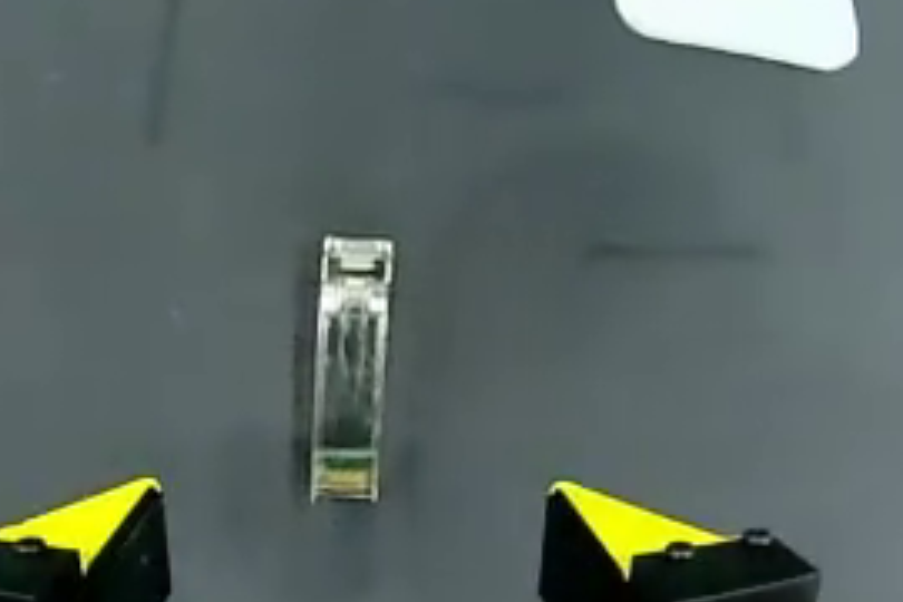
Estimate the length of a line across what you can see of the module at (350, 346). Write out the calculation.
True size ≈ 5.7 cm
Edge pixels: (340, 498), (358, 238)
Size in the image = sqrt((358 - 340)^2 + (498 - 238)^2) = 261 px
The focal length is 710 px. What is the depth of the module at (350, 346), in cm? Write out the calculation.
Distance = focal length * true size / size in the image = 710 * 5.7 / 261 = 15.5 cm
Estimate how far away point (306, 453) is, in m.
0.15
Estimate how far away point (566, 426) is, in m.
0.15
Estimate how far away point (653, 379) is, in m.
0.16
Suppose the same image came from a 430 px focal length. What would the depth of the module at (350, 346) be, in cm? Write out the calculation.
Distance = focal length * true size / size in the image = 430 * 5.7 / 261 = 9.4 cm
